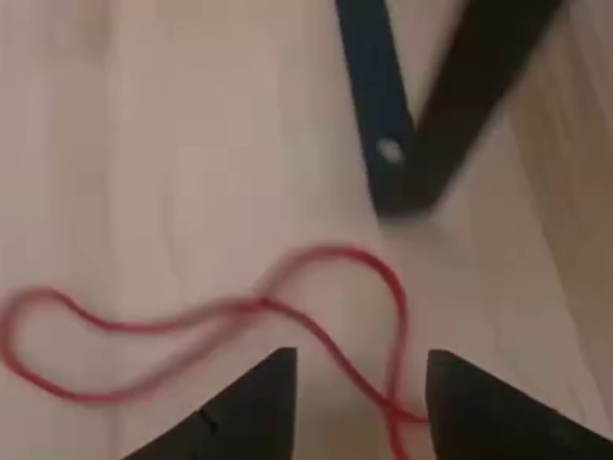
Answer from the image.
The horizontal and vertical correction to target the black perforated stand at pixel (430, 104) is 1 cm right and 5 cm up.
